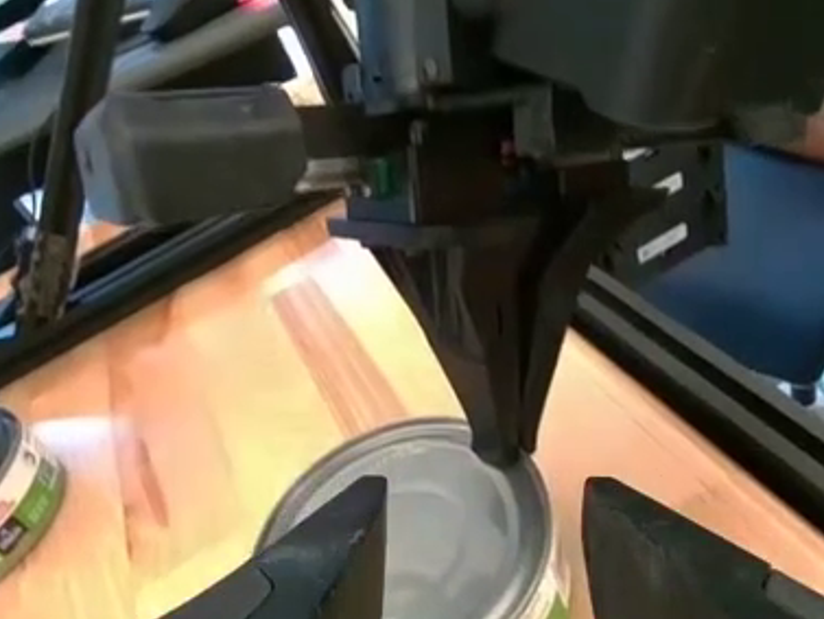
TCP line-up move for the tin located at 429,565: Left by 9 mm, down by 56 mm
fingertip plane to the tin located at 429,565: 67 mm
